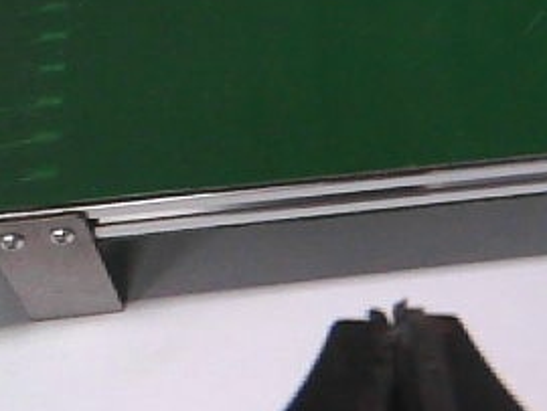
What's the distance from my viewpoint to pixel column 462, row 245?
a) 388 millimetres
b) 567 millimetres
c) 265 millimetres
a) 388 millimetres
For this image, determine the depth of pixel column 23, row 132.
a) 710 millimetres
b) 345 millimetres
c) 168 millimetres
b) 345 millimetres
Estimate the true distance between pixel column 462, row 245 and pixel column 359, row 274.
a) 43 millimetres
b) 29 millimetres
a) 43 millimetres
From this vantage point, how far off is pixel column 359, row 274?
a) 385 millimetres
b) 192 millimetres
a) 385 millimetres
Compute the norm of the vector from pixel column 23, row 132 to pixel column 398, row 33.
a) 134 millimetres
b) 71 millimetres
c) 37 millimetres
a) 134 millimetres
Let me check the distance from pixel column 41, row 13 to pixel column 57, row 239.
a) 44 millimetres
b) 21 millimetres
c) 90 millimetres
c) 90 millimetres
